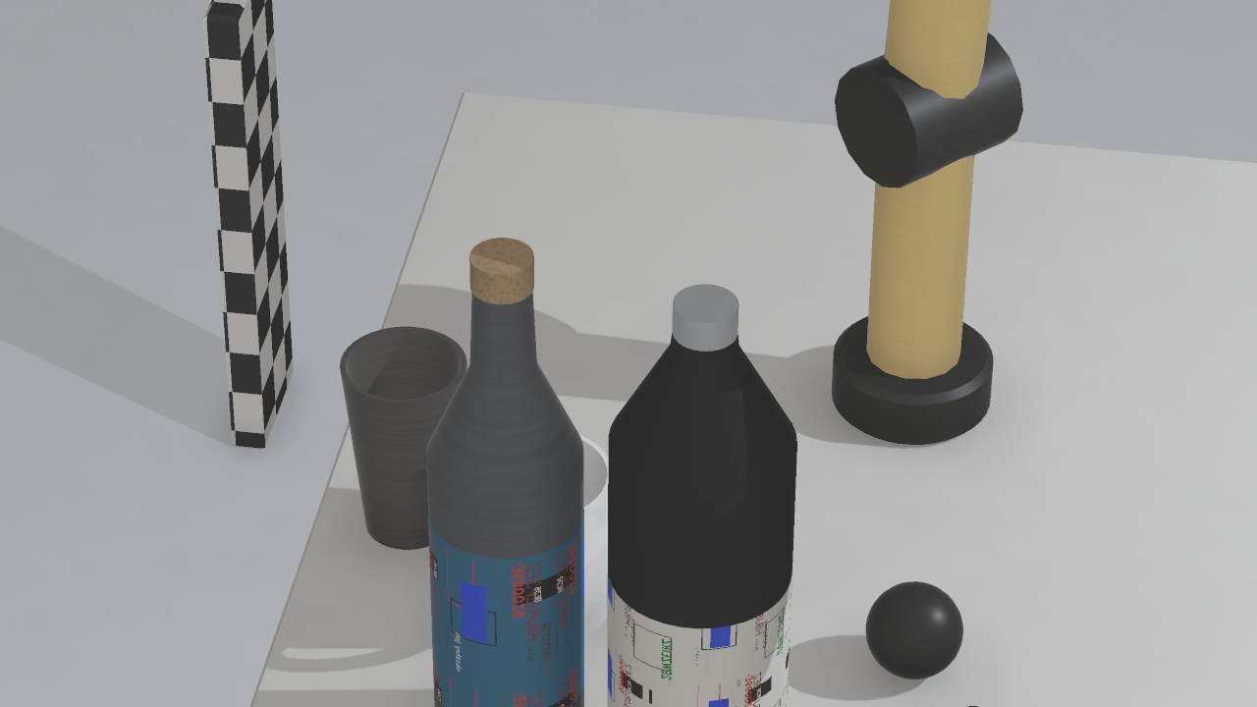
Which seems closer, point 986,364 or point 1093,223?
point 986,364

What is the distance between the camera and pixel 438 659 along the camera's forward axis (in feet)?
6.383

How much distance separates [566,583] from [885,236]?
1.116 ft

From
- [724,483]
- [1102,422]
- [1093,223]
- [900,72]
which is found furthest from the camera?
[1093,223]

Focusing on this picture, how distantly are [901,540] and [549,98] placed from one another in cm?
197.3

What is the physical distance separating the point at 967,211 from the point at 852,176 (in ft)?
0.920

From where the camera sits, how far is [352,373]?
208.8 cm

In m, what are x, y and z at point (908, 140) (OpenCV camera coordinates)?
(0.148, -0.112, 2.070)

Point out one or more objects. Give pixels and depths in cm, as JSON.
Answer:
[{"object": "bottle", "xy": [700, 523], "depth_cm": 179.3}, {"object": "ball", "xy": [914, 630], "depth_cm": 200.4}]

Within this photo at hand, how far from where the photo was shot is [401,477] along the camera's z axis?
2083 millimetres

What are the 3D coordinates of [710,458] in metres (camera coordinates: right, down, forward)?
(0.037, 0.048, 1.782)

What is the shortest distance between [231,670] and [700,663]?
1.541 metres

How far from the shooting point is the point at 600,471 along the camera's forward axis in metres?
2.056

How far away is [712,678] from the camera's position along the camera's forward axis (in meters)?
1.849

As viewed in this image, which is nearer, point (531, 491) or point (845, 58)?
point (531, 491)

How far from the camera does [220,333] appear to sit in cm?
372.1

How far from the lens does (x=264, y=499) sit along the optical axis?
352.0 cm

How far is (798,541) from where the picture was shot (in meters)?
2.127
